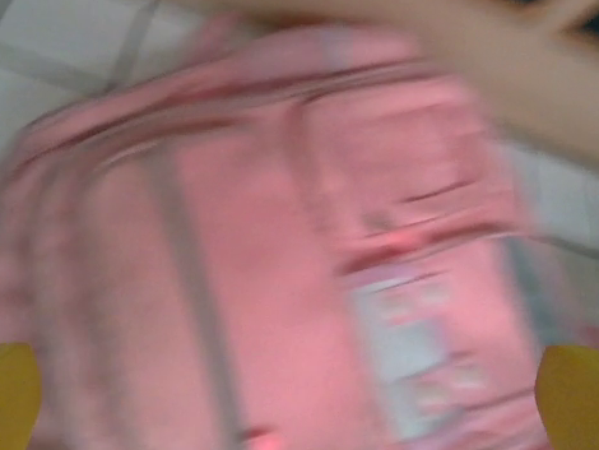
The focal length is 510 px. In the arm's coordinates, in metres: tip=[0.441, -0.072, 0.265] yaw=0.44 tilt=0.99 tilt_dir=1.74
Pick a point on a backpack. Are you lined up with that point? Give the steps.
Backpack: pixel (269, 268)
Where the gripper would land if it went straight down: (137, 415)
Gap right in the image ≈ 0.067 m
Gap up in the image ≈ 0.083 m
Image right, in the arm's axes = (cos(yaw), sin(yaw)) = (cos(0.44), sin(0.44)) = (0.905, 0.426)
Image up, in the arm's axes = (-sin(yaw), cos(yaw)) = (-0.426, 0.905)
Move = gap right * image right + gap up * image up = 0.067 * (0.905, 0.426) + 0.083 * (-0.426, 0.905) = (0.025, 0.104) m
Goal = tip + move = (0.441, -0.072) + (0.025, 0.104) = (0.466, 0.032) m
Distance to move = sqrt(0.025^2 + 0.104^2) = 0.107 m
Lined up (within 0.02 m)? 0.107 >= 0.02, so no
